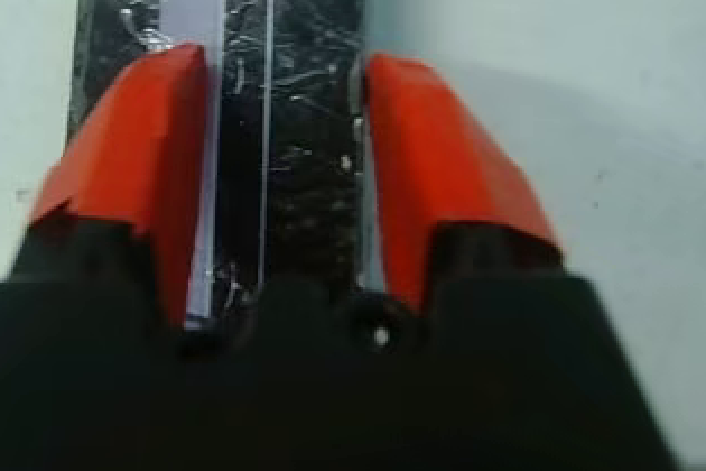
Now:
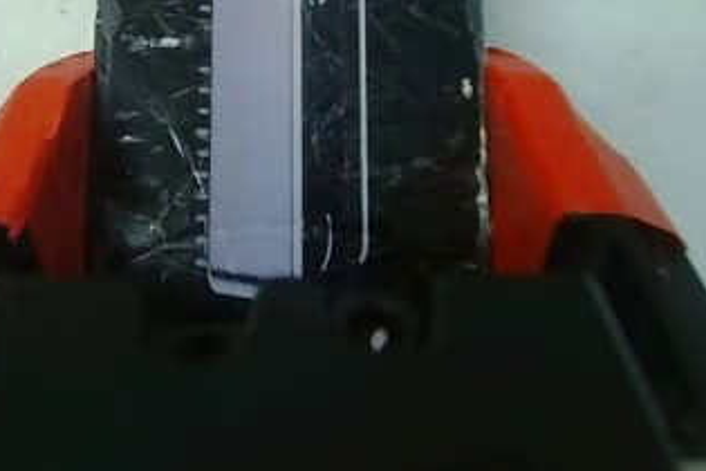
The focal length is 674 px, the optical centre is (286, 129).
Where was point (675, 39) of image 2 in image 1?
out of view
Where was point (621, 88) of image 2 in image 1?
out of view
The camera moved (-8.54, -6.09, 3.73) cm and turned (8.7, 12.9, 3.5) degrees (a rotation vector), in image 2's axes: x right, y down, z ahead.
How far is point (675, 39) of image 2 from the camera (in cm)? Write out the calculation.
Same point in image 1: out of view, so can't triangulate
Estimated depth ≈ 13.7 cm
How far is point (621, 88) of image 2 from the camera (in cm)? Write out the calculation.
Same point in image 1: out of view, so can't triangulate
Estimated depth ≈ 13.2 cm
